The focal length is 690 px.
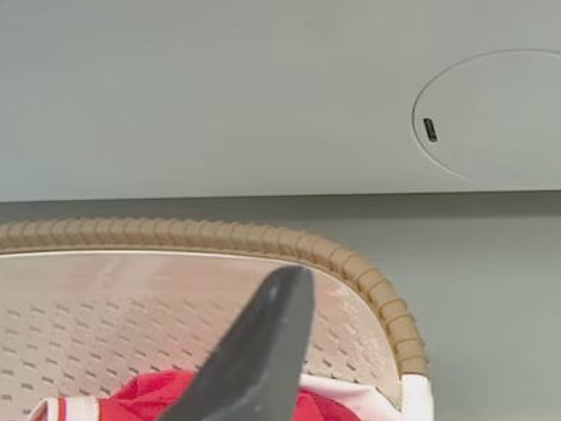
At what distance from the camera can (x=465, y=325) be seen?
36.1 cm

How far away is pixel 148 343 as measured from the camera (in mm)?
356

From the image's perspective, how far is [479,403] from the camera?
33.3 centimetres

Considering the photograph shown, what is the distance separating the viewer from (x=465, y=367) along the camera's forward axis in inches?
13.66

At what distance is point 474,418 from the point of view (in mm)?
329

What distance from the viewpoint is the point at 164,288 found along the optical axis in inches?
12.59

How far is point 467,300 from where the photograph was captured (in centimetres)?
36.9

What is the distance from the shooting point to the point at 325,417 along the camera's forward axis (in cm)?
28.8

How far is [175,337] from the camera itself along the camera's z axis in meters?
0.35
